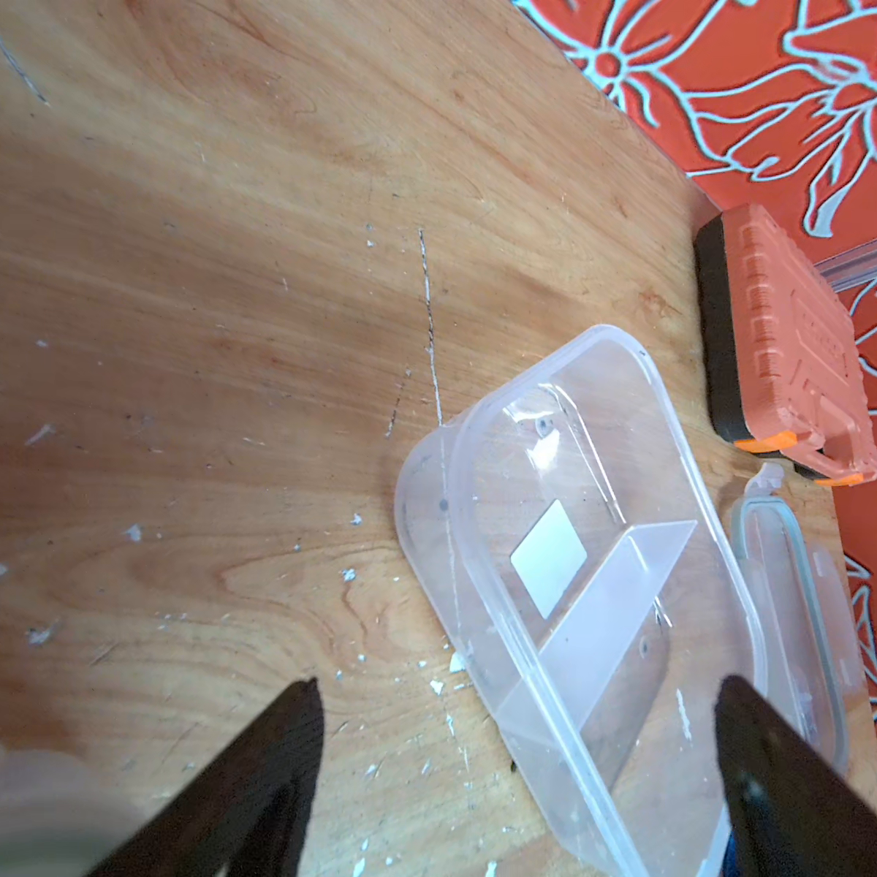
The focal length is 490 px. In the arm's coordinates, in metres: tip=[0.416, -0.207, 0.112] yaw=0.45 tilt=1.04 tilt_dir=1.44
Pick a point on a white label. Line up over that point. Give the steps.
White label: pixel (551, 555)
Where the gripper would land: (312, 664)
Gap right in the image ≈ 0.114 m
Gap up in the image ≈ 0.039 m
Image right, in the arm's axes = (cos(yaw), sin(yaw)) = (cos(0.45), sin(0.45)) = (0.900, 0.435)
Image up, in the arm's axes = (-sin(yaw), cos(yaw)) = (-0.435, 0.900)
Move = gap right × image right + gap up × image up = 0.114 × (0.900, 0.435) + 0.039 × (-0.435, 0.900) = (0.086, 0.085) m
Goal = tip + move = (0.416, -0.207) + (0.086, 0.085) = (0.502, -0.122) m
Length of the move = √(0.086² + 0.085²) = 0.121 m
Lined up before the move (within 0.02 m)? 0.121 ≥ 0.02, so no
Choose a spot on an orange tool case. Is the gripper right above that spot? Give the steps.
Orange tool case: pixel (785, 381)
Where the gripper would land: (312, 664)
Gap right in the image ≈ 0.312 m
Gap up in the image ≈ 0.165 m
Image right, in the arm's axes = (cos(yaw), sin(yaw)) = (cos(0.45), sin(0.45)) = (0.900, 0.435)
Image up, in the arm's axes = (-sin(yaw), cos(yaw)) = (-0.435, 0.900)
Move = gap right × image right + gap up × image up = 0.312 × (0.900, 0.435) + 0.165 × (-0.435, 0.900) = (0.209, 0.284) m
Goal = tip + move = (0.416, -0.207) + (0.209, 0.284) = (0.625, 0.077) m
Length of the move = √(0.209² + 0.284²) = 0.353 m
Lined up (within 0.02 m)? 0.353 ≥ 0.02, so no
